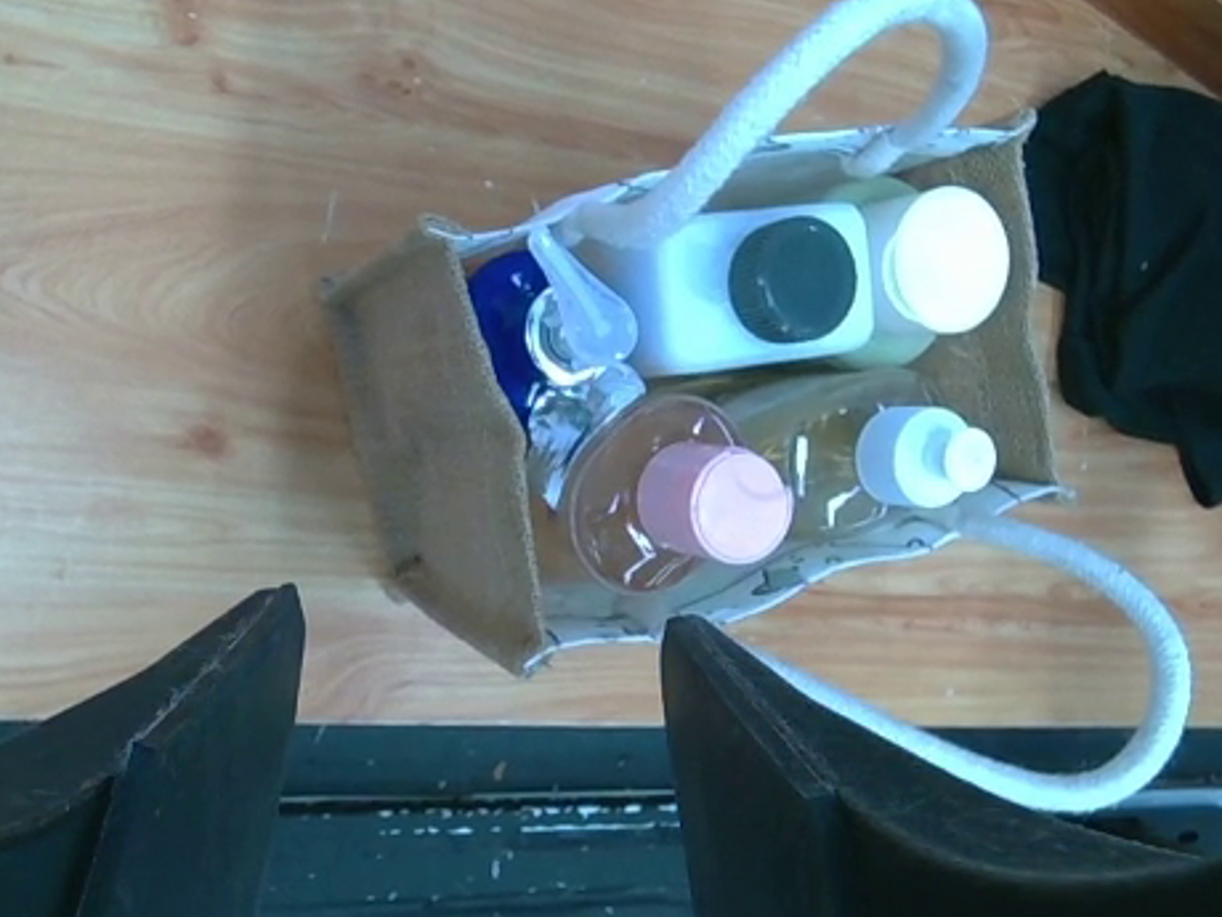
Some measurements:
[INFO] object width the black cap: 0.04 metres
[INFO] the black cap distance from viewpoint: 0.29 metres
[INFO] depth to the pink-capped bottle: 0.27 metres
